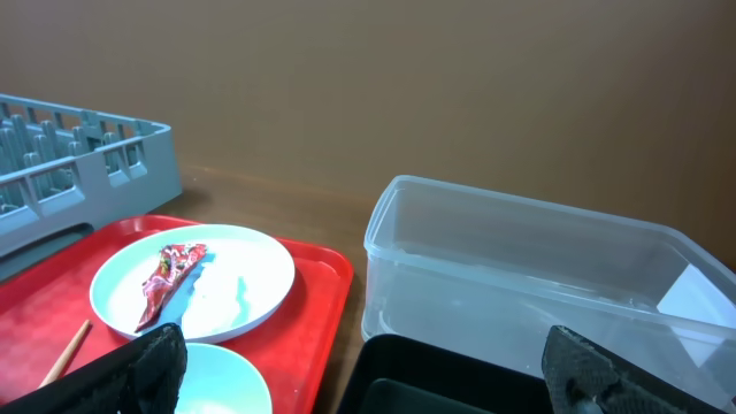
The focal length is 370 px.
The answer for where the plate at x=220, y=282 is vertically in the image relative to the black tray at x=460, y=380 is up.
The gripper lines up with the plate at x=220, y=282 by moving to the left.
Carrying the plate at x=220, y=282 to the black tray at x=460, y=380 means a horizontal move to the right in the frame.
